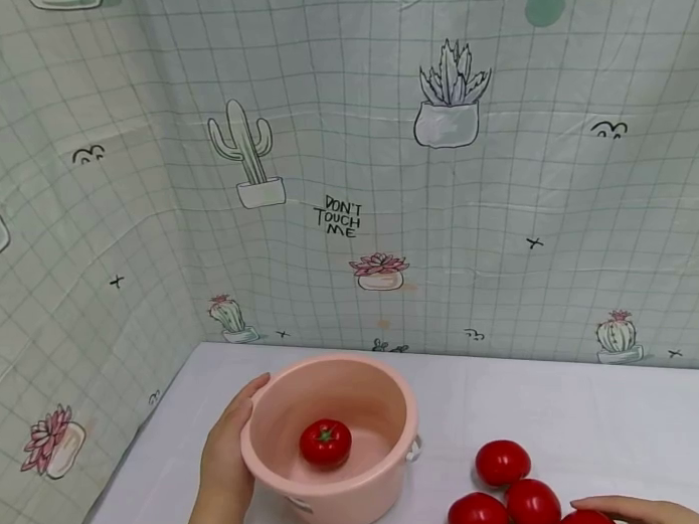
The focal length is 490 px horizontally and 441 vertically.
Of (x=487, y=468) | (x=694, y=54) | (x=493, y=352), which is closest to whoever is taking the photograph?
(x=694, y=54)

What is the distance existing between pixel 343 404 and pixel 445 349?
221 mm

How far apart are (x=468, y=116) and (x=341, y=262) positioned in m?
0.28

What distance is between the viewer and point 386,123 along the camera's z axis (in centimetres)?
54.5

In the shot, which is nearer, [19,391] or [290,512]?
[19,391]

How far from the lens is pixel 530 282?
673 mm

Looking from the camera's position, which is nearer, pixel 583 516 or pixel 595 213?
pixel 583 516

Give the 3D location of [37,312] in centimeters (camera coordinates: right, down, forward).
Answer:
(-30.2, 5.5, 50.7)

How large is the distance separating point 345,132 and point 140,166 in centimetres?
25.2

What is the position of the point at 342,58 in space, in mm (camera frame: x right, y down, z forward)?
(-6, -243, 536)

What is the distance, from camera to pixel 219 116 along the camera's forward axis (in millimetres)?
578

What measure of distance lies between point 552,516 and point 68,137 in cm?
69.1

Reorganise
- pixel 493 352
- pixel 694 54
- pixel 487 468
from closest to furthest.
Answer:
pixel 694 54 → pixel 487 468 → pixel 493 352

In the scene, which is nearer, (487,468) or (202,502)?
(202,502)

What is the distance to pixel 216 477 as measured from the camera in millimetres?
495

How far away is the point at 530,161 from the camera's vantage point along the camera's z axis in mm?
560

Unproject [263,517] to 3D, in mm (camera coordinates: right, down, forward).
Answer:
(-103, 346, 601)

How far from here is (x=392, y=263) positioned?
68.1 cm

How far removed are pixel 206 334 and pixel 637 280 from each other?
673 mm

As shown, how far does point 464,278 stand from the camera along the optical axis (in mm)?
683

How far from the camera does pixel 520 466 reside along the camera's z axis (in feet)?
1.86

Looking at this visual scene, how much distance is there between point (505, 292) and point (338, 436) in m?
0.32

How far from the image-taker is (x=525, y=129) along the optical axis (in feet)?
1.77
